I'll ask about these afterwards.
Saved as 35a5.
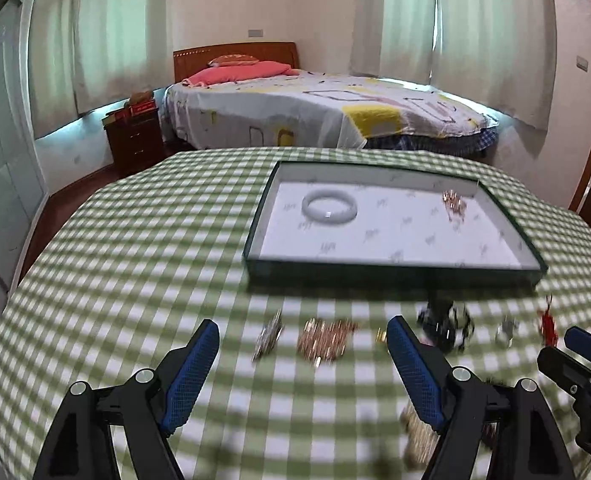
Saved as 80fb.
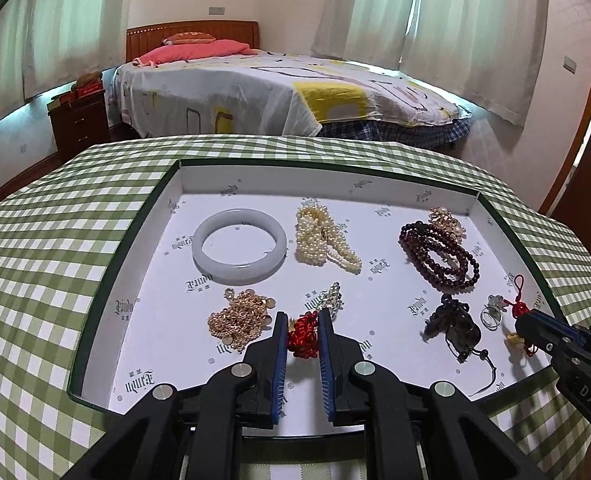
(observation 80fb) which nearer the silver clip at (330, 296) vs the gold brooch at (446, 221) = silver clip
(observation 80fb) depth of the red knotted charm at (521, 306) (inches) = 6
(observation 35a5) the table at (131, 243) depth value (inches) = 11
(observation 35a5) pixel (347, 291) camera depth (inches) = 9
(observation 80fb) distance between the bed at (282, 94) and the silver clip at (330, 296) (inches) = 16
